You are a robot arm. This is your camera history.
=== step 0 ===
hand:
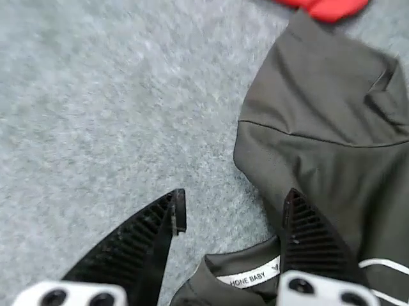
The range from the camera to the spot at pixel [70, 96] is 0.223 metres.
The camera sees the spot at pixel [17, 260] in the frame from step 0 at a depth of 0.216 metres.
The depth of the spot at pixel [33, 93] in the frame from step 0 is 0.233 metres.
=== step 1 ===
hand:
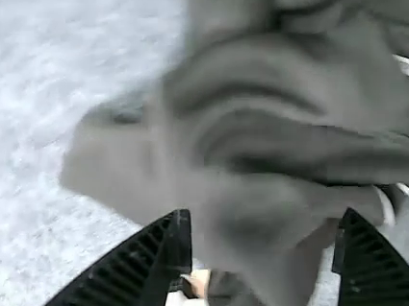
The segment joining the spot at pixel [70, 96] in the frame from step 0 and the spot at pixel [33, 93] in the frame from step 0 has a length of 0.035 metres.
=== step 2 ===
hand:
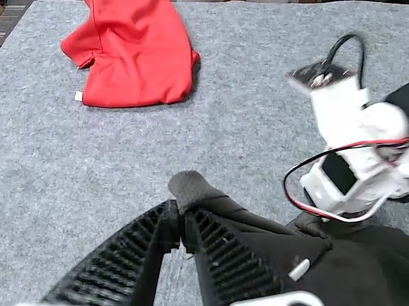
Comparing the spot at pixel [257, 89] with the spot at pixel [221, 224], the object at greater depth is the spot at pixel [257, 89].
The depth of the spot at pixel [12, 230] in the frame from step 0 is 0.217 metres.
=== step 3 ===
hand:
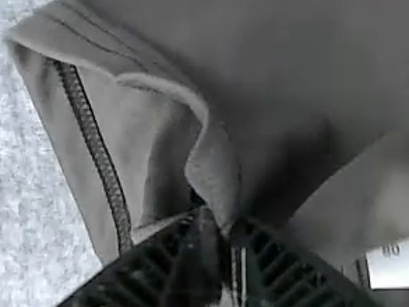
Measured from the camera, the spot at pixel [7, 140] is 0.235 metres away.
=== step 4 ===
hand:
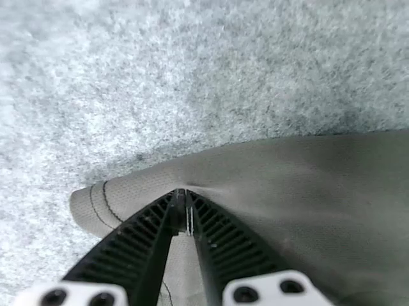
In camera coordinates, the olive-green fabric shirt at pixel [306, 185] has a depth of 0.138 metres.
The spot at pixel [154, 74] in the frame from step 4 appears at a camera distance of 0.121 metres.
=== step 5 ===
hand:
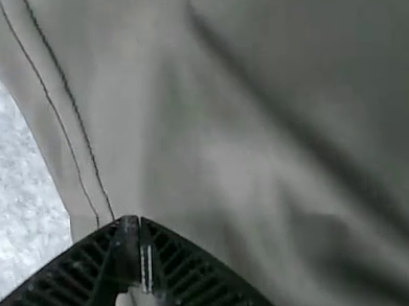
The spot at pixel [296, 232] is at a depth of 0.166 metres.
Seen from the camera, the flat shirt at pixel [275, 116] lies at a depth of 0.153 metres.
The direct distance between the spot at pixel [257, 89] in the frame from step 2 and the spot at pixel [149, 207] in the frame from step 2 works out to 0.223 metres.
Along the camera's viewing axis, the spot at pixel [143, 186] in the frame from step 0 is 0.217 metres out.
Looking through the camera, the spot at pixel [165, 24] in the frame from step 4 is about 0.112 metres away.
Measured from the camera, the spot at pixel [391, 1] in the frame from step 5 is 0.151 metres away.
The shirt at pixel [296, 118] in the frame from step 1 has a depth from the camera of 0.199 metres.
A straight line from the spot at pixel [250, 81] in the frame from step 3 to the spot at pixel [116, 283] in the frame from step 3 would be 0.097 metres long.
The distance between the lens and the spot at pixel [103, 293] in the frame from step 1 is 0.095 metres.
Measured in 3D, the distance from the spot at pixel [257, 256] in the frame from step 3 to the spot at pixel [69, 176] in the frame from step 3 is 0.114 metres.
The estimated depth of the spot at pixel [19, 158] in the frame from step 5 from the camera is 0.164 metres.
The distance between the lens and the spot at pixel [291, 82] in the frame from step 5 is 0.151 metres.
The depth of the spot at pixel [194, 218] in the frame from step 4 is 0.113 metres.
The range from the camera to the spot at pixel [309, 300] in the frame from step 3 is 0.100 metres.
